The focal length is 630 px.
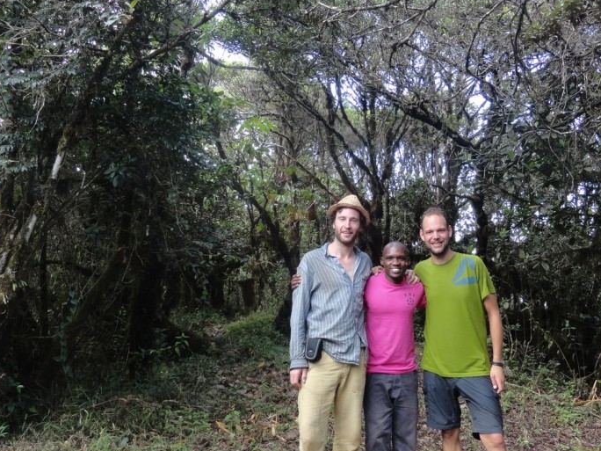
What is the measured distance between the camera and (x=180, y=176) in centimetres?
723

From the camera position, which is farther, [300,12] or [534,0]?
[300,12]

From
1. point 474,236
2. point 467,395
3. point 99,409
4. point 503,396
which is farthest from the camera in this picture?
point 474,236

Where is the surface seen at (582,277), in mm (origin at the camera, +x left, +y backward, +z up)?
(-4092, -8964, -753)

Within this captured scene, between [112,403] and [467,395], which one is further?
[112,403]

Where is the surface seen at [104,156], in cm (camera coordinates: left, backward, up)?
(202, -656, 72)

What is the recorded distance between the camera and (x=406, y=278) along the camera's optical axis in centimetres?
425

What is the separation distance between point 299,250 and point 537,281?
3904 millimetres

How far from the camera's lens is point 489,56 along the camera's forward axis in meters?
7.32

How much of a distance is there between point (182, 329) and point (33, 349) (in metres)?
2.88

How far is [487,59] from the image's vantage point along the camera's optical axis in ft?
24.1

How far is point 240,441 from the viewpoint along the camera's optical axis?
5899 millimetres

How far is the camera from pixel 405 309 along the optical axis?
165 inches

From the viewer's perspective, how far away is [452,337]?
4.08 metres

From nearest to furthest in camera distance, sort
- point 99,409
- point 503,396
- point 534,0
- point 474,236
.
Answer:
point 534,0
point 99,409
point 503,396
point 474,236

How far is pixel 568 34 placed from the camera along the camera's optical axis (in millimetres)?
6107

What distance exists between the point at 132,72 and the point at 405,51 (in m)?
3.73

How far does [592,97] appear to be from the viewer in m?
6.04

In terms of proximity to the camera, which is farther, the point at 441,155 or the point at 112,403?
the point at 441,155

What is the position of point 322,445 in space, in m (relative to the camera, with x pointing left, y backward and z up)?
(-0.15, -4.03, -1.41)

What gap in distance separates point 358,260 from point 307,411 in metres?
1.05

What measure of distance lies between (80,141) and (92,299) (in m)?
1.68

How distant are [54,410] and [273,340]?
4.20 meters
